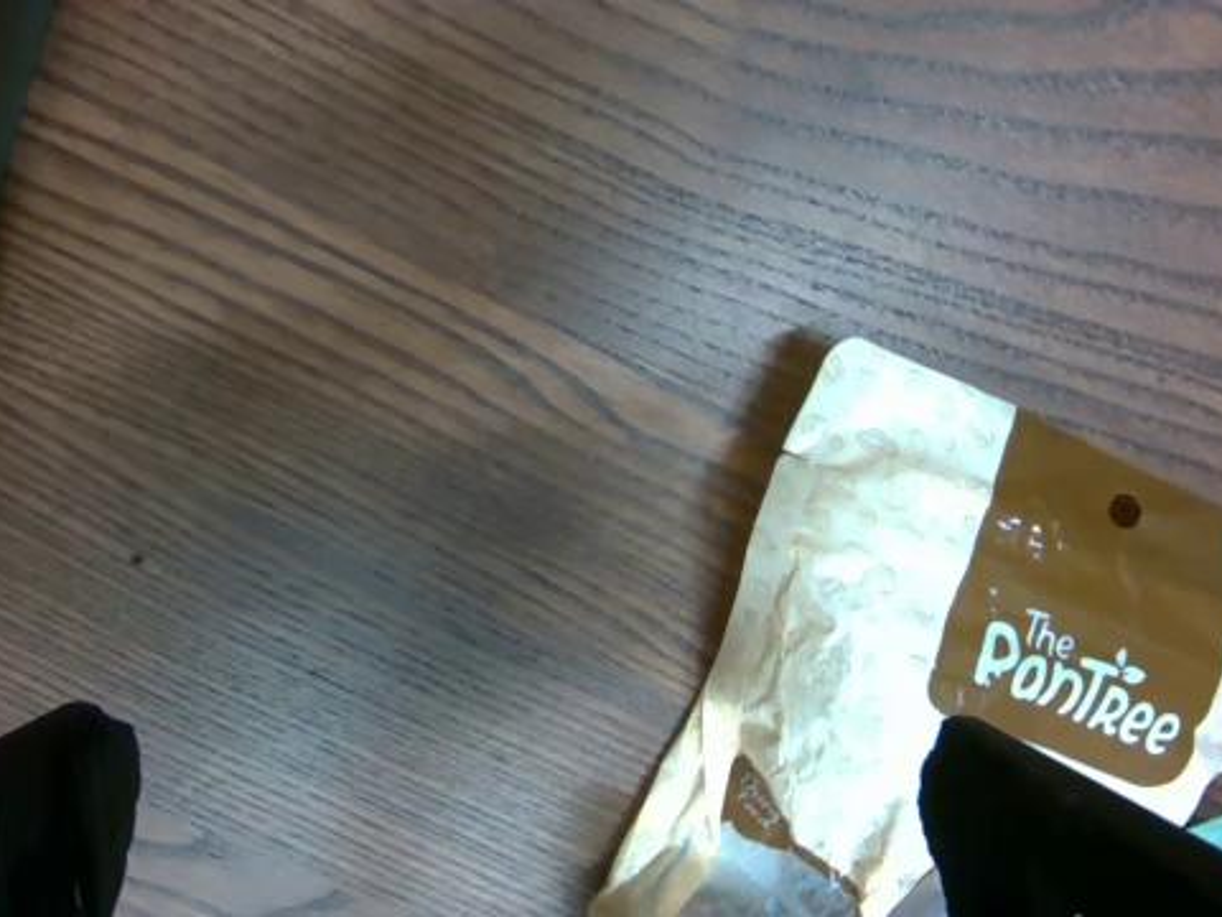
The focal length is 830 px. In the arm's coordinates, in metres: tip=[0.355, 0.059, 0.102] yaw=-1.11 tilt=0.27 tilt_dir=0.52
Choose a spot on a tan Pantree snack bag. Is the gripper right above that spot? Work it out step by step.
Tan Pantree snack bag: pixel (994, 582)
Where the gripper would land: (524, 513)
Offset right in the picture: about 0.099 m
Offset up in the picture: about -0.005 m
Picture right, in the arm's axes = (cos(yaw), sin(yaw)) = (cos(-1.11), sin(-1.11)) = (0.445, -0.896)
Picture up, in the arm's axes = (-sin(yaw), cos(yaw)) = (0.896, 0.445)
Move = offset right * picture right + offset up * picture up = 0.099 * (0.445, -0.896) + (-0.005) * (0.896, 0.445) = (0.040, -0.091) m
New position = tip + move = (0.355, 0.059) + (0.040, -0.091) = (0.395, -0.032) m
Distance to move = sqrt(0.040^2 + (-0.091)^2) = 0.099 m
Lined up (within 0.02 m)? 0.099 >= 0.02, so no
